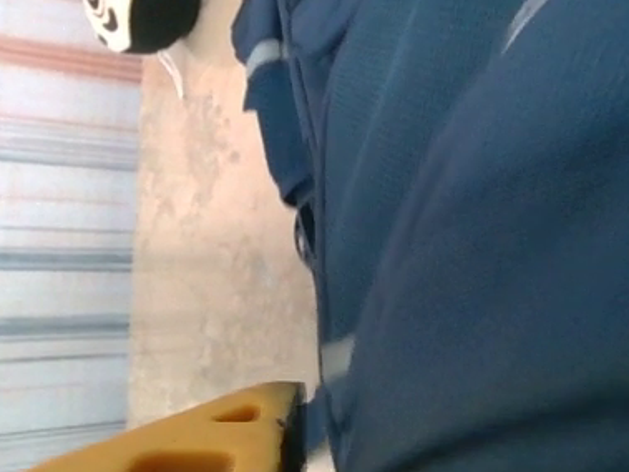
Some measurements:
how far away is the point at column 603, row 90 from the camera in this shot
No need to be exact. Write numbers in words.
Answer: Eight centimetres
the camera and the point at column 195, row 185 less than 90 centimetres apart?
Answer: Yes
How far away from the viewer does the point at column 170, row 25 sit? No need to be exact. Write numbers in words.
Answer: Fifty-four centimetres
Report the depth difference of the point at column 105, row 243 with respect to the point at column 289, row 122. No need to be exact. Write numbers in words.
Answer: Forty-seven centimetres
